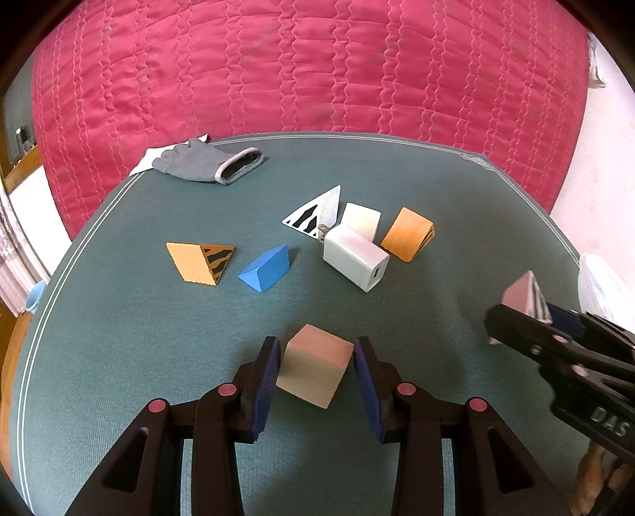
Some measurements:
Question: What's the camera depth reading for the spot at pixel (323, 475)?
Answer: 9.5 centimetres

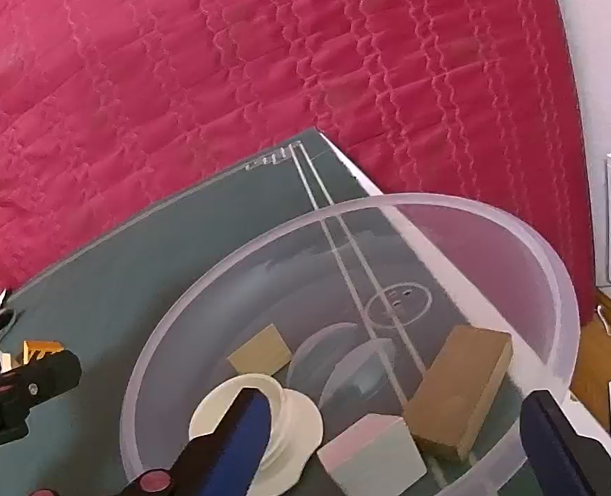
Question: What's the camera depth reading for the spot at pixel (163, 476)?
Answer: 7.6 centimetres

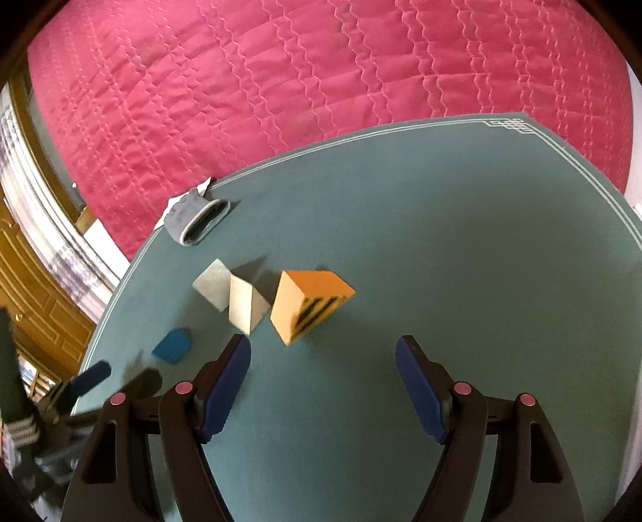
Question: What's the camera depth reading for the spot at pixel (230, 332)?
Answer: 18.3 centimetres

